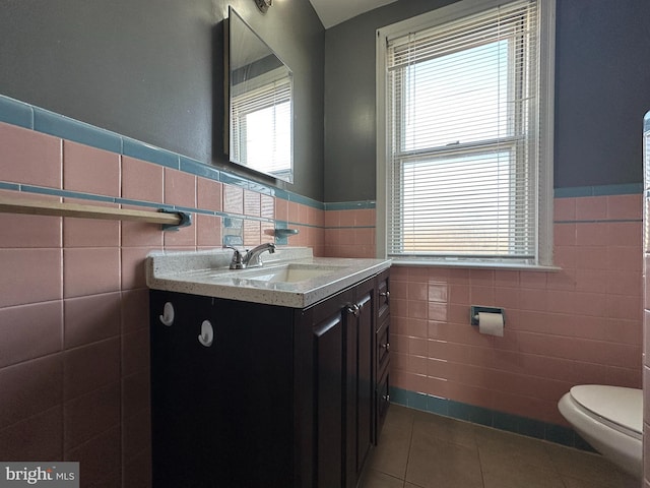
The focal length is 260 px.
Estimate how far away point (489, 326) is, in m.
1.425
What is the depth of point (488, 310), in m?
1.512
